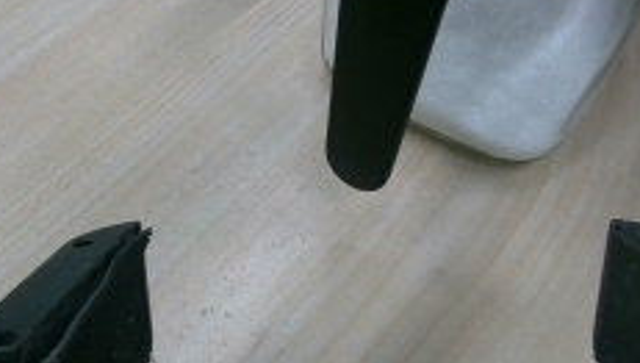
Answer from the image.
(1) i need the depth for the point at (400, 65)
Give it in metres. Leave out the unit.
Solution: 0.109
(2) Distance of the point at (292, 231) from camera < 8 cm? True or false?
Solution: False.
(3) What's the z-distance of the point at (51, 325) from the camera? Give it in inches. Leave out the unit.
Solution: 2.7
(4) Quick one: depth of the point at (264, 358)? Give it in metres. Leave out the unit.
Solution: 0.131
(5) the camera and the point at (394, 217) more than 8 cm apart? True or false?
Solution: True.
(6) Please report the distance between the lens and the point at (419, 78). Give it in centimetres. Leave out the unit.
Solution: 11.0
